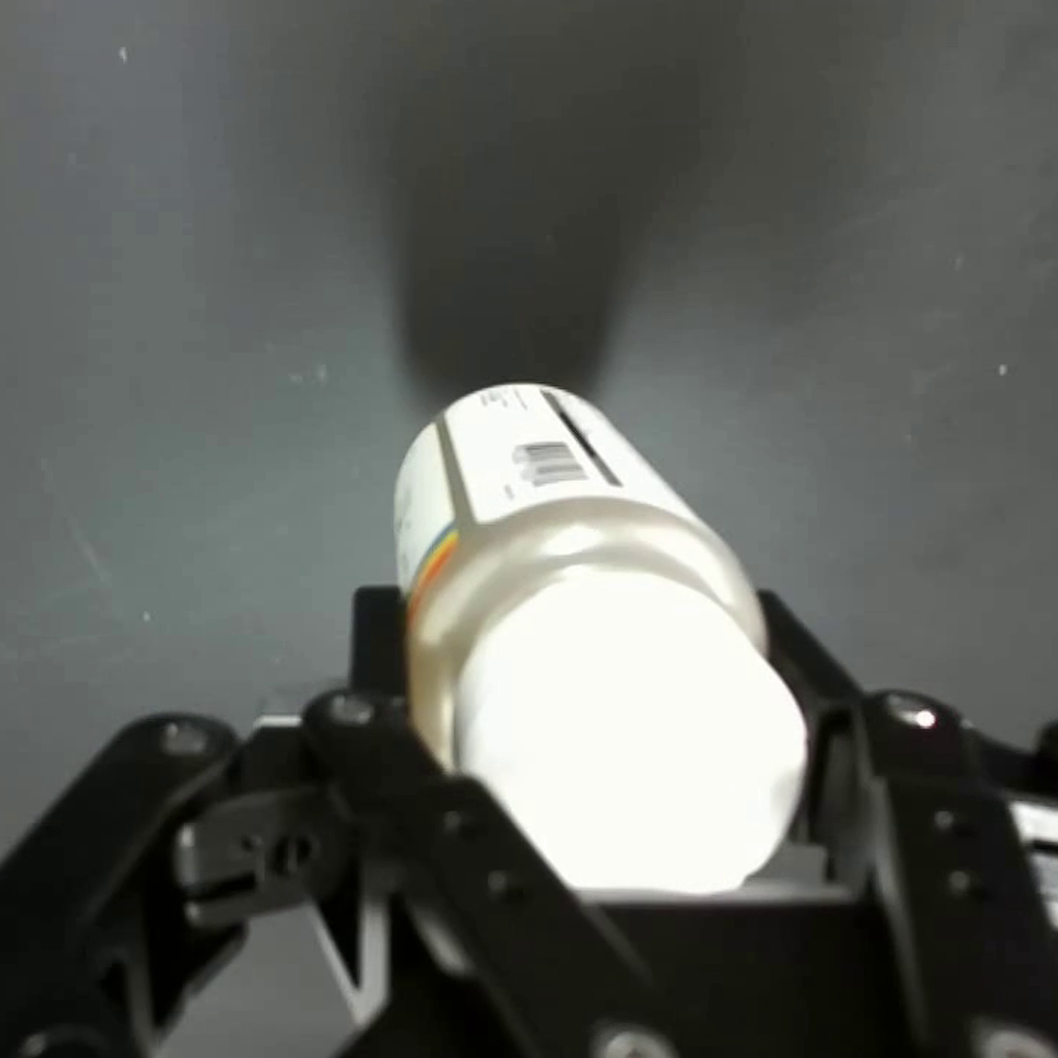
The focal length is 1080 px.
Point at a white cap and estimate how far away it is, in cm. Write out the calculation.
Pixel: (628, 714)
Edge pixels: (517, 607), (757, 867)
Apparent span = √((757 − 517)² + (867 − 607)²) = 354 px
True span ≈ 4.3 cm
Depth = focal length × true span ÷ apparent span = 1080 × 4.3 ÷ 354 = 13.1 cm
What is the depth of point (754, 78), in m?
0.226
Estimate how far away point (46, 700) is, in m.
0.321
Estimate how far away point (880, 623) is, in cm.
28.6
